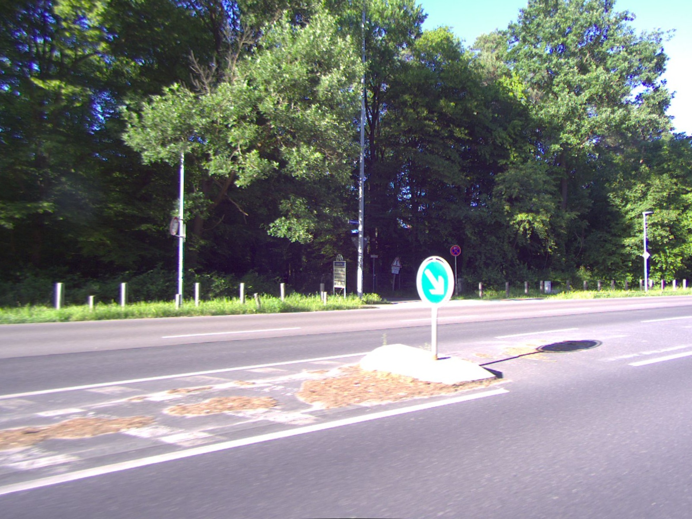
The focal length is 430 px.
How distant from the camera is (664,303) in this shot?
16.6m

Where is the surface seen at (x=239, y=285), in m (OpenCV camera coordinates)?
(-4.74, 1.11, 19.11)

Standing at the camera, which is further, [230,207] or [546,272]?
[546,272]

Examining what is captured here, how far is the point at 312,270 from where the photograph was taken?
4296 cm

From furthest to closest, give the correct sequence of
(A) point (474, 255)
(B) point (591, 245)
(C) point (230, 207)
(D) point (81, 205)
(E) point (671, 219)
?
1. (B) point (591, 245)
2. (E) point (671, 219)
3. (A) point (474, 255)
4. (C) point (230, 207)
5. (D) point (81, 205)

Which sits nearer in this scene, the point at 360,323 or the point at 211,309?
the point at 360,323

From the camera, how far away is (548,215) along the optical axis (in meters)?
28.4

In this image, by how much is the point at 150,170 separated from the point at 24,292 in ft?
28.0

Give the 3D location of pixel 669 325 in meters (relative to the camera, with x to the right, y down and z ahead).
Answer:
(8.21, 1.59, 10.59)

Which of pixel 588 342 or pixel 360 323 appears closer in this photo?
pixel 588 342

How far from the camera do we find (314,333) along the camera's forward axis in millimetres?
8757

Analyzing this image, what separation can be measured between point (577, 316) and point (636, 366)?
6.25 meters

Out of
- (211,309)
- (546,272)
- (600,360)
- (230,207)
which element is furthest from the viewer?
(546,272)

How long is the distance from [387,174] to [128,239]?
17210 mm

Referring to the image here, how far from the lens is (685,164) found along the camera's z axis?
33.0 m

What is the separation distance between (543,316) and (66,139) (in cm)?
1730

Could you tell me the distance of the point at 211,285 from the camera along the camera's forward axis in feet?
58.4

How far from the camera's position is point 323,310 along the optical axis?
12873mm

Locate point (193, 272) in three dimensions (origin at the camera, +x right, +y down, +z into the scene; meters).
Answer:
(-6.09, 0.49, 17.17)

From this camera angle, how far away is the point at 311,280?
1568 inches

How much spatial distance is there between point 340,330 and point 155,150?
988 cm

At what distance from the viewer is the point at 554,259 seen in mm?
33094

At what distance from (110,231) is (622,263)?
35982 mm
